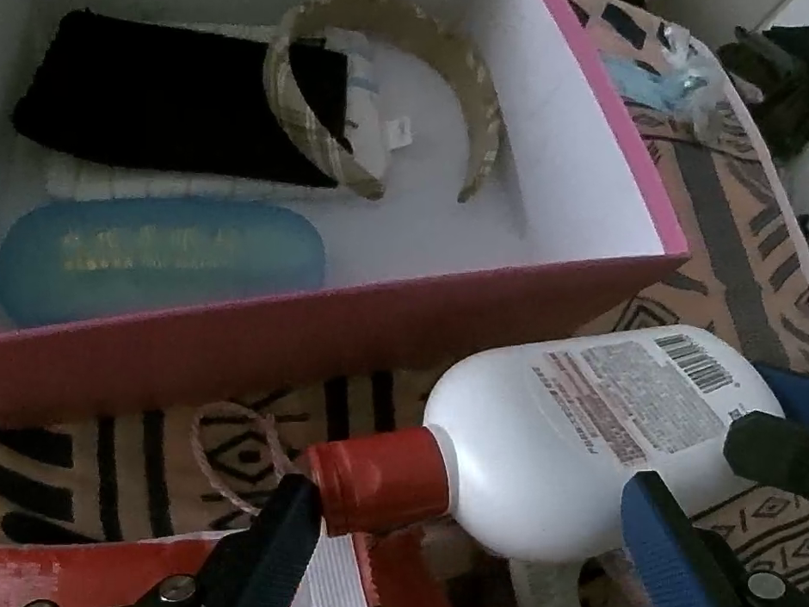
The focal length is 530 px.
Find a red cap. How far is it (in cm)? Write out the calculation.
Position in the image: (377, 483)
Endpoints: (369, 435), (393, 531)
Size in the image = √((393 − 369)² + (531 − 435)²) = 99 px
Physical size ≈ 2.1 cm
Distance = focal length × physical size ÷ size in the image = 530 × 2.1 ÷ 99 = 11.2 cm
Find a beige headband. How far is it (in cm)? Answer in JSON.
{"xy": [385, 83], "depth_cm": 27.6}
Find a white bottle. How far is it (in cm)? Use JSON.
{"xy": [583, 436], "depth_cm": 11.8}
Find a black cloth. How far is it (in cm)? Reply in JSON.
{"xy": [170, 100], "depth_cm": 19.6}
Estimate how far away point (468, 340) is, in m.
0.212
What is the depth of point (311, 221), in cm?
23.2
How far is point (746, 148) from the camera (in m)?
0.442
